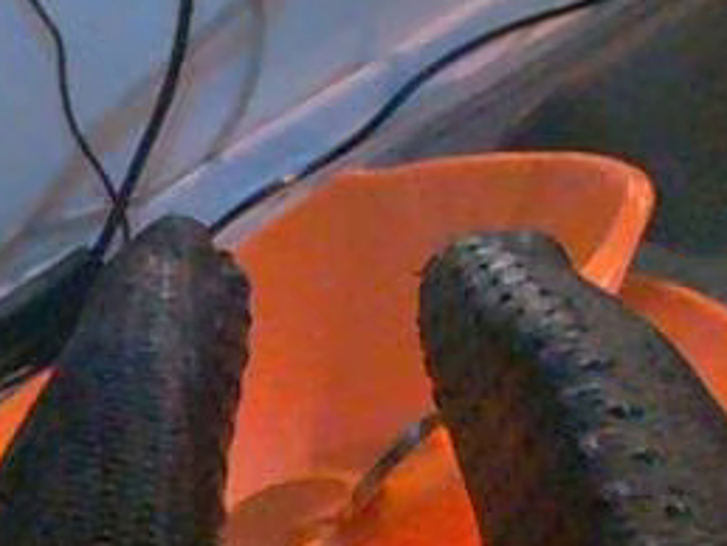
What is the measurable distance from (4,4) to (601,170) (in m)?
0.44

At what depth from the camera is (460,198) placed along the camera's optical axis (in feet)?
0.98

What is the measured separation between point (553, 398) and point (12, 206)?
58.7 centimetres

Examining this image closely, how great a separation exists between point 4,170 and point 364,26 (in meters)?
0.22

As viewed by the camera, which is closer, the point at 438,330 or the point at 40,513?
the point at 40,513

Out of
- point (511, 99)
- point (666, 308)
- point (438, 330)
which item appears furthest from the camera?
point (511, 99)

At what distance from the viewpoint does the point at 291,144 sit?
65.2 cm

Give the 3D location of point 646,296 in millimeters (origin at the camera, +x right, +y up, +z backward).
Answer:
(63, -5, -263)

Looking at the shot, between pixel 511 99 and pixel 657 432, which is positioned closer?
pixel 657 432

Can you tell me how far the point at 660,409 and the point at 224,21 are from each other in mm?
588

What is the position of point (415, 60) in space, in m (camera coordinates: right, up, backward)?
(0.030, 0.124, -0.663)

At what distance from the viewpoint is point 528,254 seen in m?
0.10

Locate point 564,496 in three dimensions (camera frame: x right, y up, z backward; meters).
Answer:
(0.012, -0.014, -0.072)

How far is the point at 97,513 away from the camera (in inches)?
2.59

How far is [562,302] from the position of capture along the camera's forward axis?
8.9cm

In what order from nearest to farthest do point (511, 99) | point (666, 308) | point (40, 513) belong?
point (40, 513) < point (666, 308) < point (511, 99)

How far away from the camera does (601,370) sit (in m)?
0.08

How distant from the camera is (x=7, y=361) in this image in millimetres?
577

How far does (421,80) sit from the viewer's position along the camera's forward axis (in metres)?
0.66

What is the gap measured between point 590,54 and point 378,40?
130 mm

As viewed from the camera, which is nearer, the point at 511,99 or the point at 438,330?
the point at 438,330

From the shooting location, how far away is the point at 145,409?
0.245 feet

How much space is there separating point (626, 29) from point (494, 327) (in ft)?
1.78
